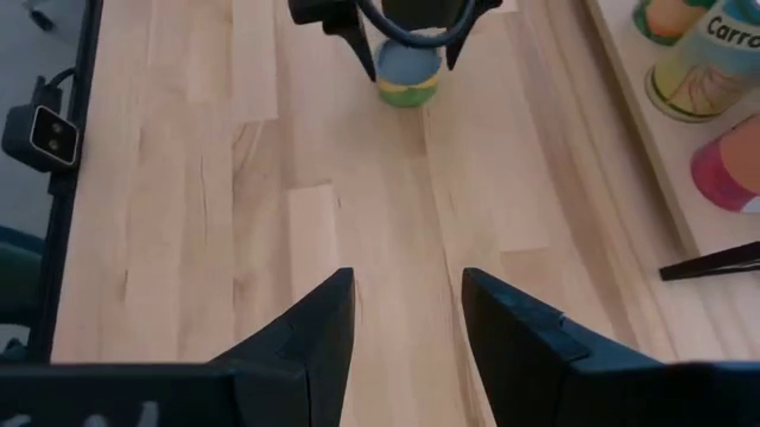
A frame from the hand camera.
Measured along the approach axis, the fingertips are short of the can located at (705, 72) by 8.3 inches.
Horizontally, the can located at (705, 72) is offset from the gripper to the right.
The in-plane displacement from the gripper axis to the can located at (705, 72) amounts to 9.2 inches to the right and 2.1 inches up.
